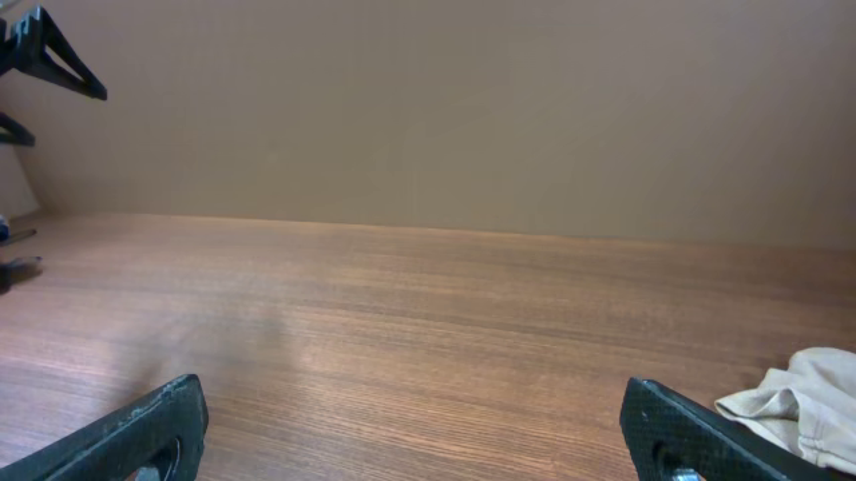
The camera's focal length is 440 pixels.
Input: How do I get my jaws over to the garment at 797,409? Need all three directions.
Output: right by 0.248 m, down by 0.151 m and forward by 0.144 m
